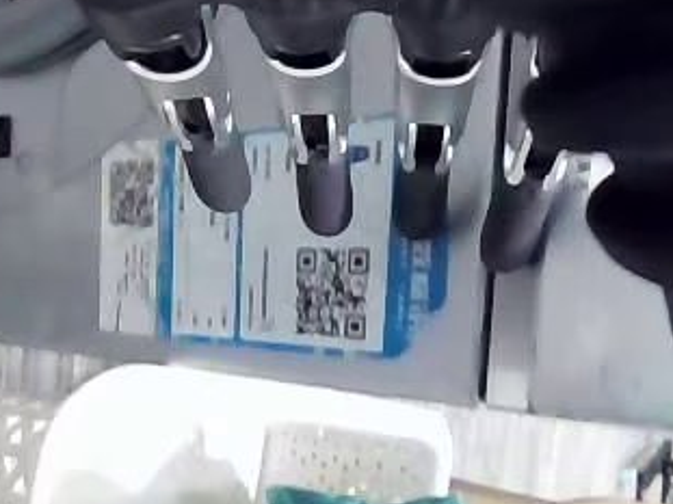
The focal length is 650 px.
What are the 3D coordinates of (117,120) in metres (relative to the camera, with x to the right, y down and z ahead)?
(-0.086, -0.052, 0.291)

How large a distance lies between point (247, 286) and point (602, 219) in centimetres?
17.7

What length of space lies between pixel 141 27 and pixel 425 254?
107 mm

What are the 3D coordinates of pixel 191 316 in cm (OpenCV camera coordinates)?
(-5.4, 2.5, 25.9)

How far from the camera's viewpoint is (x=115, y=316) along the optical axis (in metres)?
0.29

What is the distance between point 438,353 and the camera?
205 mm

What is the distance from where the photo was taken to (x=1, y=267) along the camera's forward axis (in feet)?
1.14

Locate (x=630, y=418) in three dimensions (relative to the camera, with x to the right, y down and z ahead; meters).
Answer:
(0.087, 0.049, 0.181)

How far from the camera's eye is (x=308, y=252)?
0.730 ft

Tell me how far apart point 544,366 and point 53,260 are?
0.749ft

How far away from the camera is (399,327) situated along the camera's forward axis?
0.21 meters

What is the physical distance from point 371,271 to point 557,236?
0.197 feet

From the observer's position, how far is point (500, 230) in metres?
0.16

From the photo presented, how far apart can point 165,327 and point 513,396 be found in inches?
5.52

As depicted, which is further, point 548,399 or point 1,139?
point 1,139

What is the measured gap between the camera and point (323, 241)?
218 millimetres

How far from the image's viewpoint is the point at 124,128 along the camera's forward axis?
0.941 feet

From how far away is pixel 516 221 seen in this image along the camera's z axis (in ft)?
0.52

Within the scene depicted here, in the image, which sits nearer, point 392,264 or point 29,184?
point 392,264

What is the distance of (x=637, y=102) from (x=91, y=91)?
0.28m
